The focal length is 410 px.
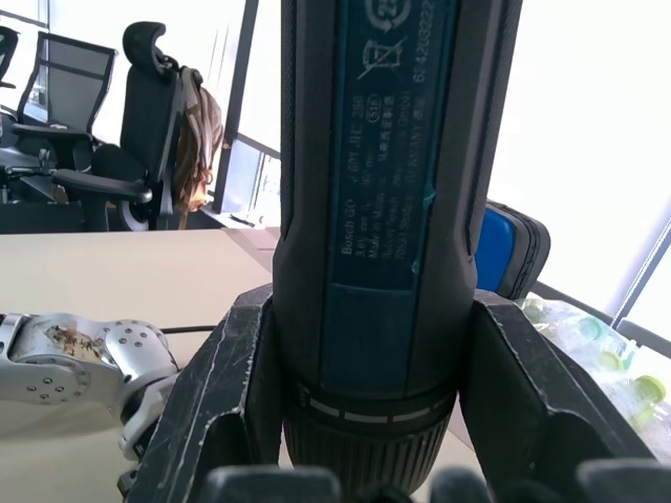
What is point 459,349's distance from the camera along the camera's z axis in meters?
0.077

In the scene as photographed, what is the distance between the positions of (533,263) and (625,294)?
36.5 cm

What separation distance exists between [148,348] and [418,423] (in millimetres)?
268

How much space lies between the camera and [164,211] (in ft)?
4.857

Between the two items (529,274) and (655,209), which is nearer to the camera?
(529,274)

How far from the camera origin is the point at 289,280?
69 mm

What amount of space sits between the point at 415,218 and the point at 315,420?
0.043 meters

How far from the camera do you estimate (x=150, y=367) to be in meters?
0.282

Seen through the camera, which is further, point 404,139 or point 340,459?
point 340,459

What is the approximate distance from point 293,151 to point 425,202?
0.84 inches

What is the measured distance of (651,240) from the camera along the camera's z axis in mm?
810

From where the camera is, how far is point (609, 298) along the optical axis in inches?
33.46

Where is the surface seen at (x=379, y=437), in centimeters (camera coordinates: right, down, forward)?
(0.8, 3.4, 7.5)

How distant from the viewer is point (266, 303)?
79 millimetres

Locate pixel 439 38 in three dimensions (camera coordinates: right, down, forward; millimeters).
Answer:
(14, -28, 55)

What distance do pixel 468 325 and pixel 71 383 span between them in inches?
11.24

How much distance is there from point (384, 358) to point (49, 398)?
11.55 inches

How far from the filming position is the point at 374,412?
0.241 ft

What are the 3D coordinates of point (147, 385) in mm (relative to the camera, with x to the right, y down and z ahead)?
(-128, 91, 276)

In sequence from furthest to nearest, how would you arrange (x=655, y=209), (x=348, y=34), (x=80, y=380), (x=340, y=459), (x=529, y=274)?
(x=655, y=209), (x=529, y=274), (x=80, y=380), (x=340, y=459), (x=348, y=34)

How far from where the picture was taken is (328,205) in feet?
0.202

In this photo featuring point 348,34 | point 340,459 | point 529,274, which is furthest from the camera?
point 529,274

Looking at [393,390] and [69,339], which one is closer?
[393,390]
